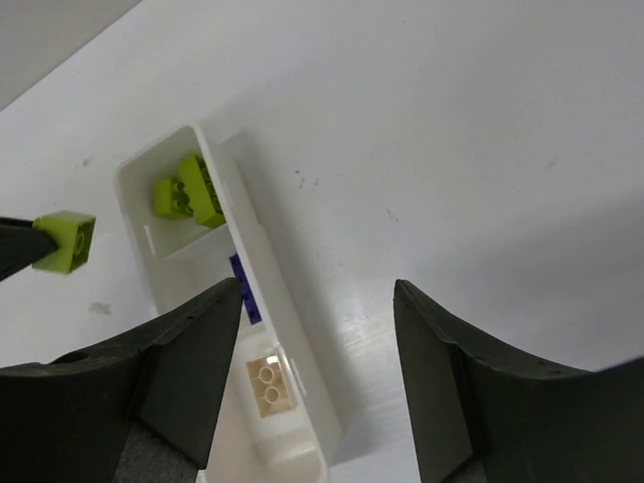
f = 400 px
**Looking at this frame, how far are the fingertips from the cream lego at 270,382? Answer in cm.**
19.2 cm

